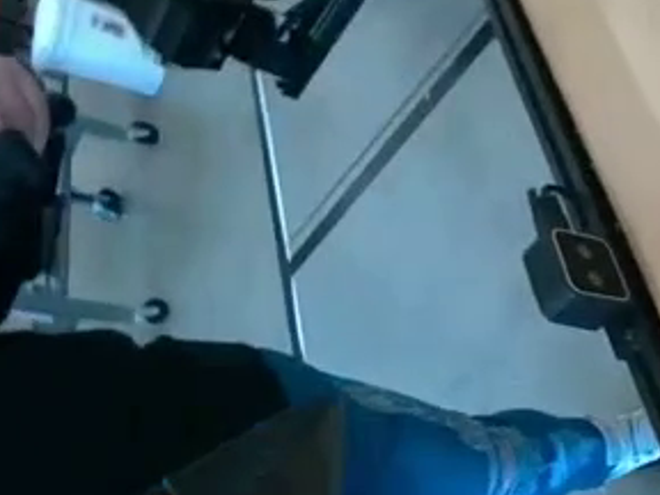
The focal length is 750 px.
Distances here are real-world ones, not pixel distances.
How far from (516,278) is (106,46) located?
328.9 centimetres

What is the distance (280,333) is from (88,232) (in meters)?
2.780

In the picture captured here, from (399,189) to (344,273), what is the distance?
348 millimetres

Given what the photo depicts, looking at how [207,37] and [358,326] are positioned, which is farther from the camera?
[358,326]

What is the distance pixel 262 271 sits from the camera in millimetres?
2889

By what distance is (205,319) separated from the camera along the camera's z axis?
10.877 ft

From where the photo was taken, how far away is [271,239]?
9.451ft

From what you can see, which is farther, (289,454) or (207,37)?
(207,37)

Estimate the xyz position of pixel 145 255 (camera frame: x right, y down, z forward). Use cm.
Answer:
(-95.8, 5.2, 423.3)

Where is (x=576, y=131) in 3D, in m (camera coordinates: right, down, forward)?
(0.159, -0.075, 0.467)

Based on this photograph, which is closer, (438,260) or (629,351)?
(629,351)

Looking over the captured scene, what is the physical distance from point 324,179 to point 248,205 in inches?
24.25

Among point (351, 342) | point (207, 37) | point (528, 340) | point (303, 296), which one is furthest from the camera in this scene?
point (303, 296)

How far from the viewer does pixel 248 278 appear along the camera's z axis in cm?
298.3

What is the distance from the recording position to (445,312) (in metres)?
1.888

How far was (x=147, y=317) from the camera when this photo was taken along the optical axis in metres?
3.829

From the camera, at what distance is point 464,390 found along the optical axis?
5.791 ft

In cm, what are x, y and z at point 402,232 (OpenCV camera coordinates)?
(21.1, -4.2, 213.2)

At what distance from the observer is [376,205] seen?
2.286m

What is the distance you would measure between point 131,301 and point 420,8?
2.576m

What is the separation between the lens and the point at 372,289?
2.217 metres

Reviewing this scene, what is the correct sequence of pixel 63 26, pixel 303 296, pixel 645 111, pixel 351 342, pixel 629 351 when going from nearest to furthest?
pixel 629 351
pixel 645 111
pixel 351 342
pixel 303 296
pixel 63 26

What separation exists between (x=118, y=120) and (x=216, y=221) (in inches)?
62.44
